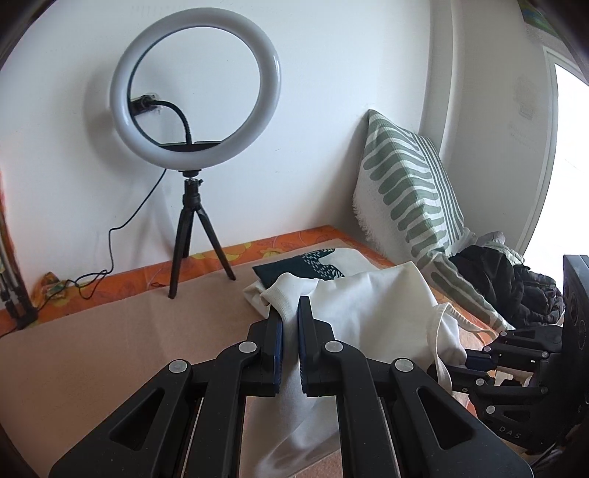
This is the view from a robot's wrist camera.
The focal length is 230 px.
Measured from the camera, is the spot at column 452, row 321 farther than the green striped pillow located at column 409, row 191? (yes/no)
No
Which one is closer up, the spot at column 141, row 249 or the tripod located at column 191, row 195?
The tripod located at column 191, row 195
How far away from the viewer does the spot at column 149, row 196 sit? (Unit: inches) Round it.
Roughly 15 inches
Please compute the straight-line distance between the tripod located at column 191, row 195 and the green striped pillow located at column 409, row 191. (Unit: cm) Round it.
Roughly 58 centimeters
